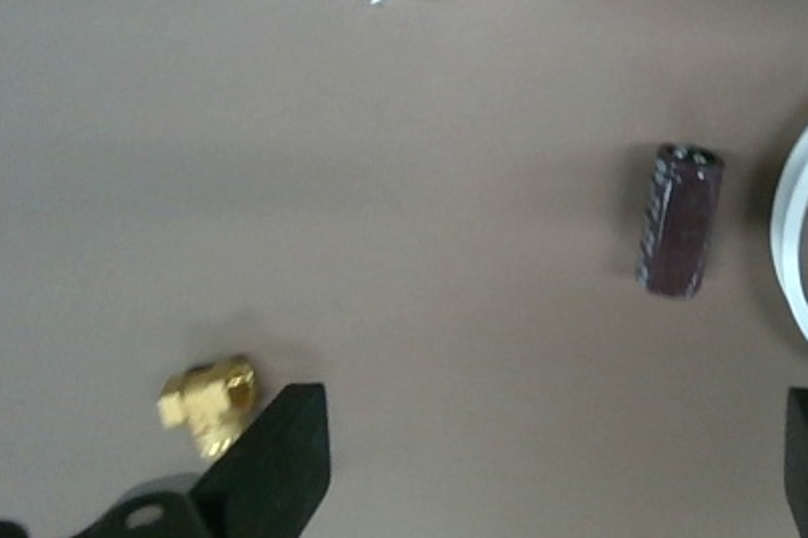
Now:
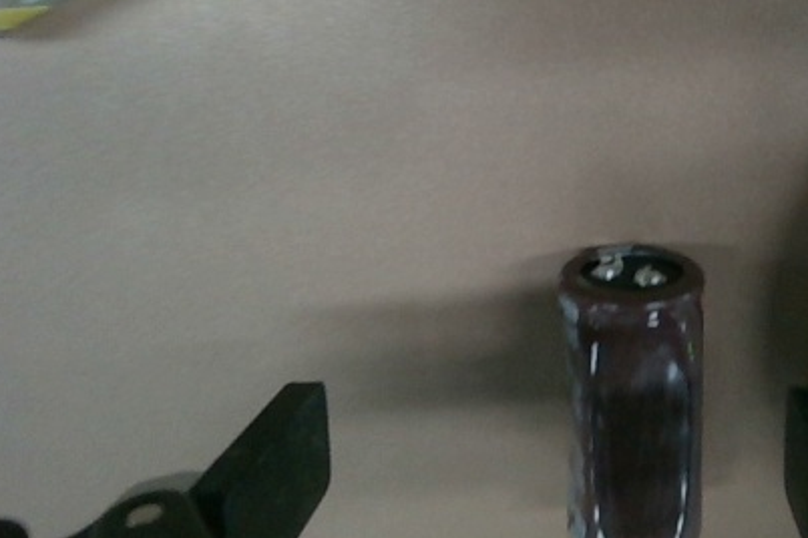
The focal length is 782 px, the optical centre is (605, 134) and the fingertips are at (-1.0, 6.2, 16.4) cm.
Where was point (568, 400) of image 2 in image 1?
[647, 212]
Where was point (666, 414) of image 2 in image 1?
[696, 224]
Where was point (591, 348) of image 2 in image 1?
[667, 186]
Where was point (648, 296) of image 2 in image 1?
[698, 168]
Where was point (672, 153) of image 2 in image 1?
[718, 101]
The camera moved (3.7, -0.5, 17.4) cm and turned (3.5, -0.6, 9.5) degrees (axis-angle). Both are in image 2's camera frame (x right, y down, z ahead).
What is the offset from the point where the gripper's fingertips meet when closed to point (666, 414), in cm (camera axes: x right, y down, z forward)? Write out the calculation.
Match in image 1: (696, 224)
Lens distortion: small
With the camera's turn undone = (696, 224) rotated by (-3.5, 0.6, -9.5) degrees = (723, 256)
Shift in y = 256 - 414 = -158 px
Pixels from centre = 256 - 134 = 122 px
Depth = (focal length * move down - pixels from centre * move ahead) / shift = (782 * (-0.5) - 122 * 17.4) / (-158) = (-391 - 2122.8) / (-158) = -2513.8 / (-158) = 15.9 cm
Right of the camera = (x - centre x) * depth / focal length = (666 - 605) * 15.9 / 782 = 1.2 cm
Down from the camera = (y - centre y) * depth / focal length = (414 - 134) * 15.9 / 782 = 5.7 cm
Offset = (right, down, depth) - fingertips = (1.2, 5.7, 15.9) - (-1.0, 6.2, 16.4) = (2.2, -0.5, -0.5) cm
Between the fingers? maybe
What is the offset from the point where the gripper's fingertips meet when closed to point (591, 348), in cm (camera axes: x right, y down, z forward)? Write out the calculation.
Match in image 1: (667, 186)
Lens distortion: small
With the camera's turn undone = (667, 186) rotated by (-3.5, 0.6, -9.5) degrees = (687, 222)
Shift in y = 222 - 348 = -126 px
Pixels from centre = 222 - 134 = 88 px
Depth = (focal length * move down - pixels from centre * move ahead) / shift = (782 * (-0.5) - 88 * 17.4) / (-126) = (-391 - 1531.2) / (-126) = -1922.2 / (-126) = 15.3 cm
Right of the camera = (x - centre x) * depth / focal length = (591 - 605) * 15.3 / 782 = -0.3 cm
Down from the camera = (y - centre y) * depth / focal length = (348 - 134) * 15.3 / 782 = 4.2 cm
Offset = (right, down, depth) - fingertips = (-0.3, 4.2, 15.3) - (-1.0, 6.2, 16.4) = (0.7, -2.0, -1.1) cm
Between the fingers? no
